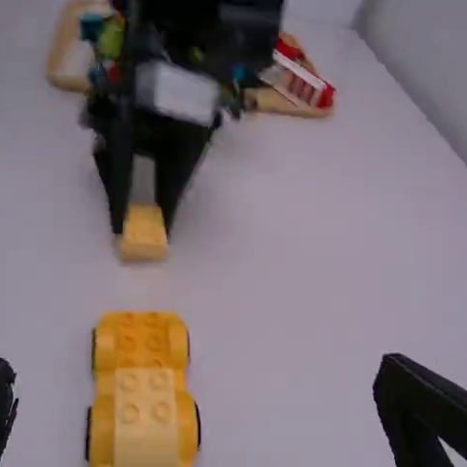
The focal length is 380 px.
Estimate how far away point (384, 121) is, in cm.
54.3
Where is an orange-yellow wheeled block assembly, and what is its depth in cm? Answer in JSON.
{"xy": [144, 422], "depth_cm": 19.1}
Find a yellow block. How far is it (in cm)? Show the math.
Position in the image: (144, 238)
Edges: (143, 205), (143, 259)
Apparent span = 259 − 205 = 54 px
True span ≈ 4.2 cm
Distance from the camera = focal length × true span / apparent span = 380 × 4.2 / 54 = 29.6 cm
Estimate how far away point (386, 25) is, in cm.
72.8
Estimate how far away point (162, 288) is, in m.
0.292
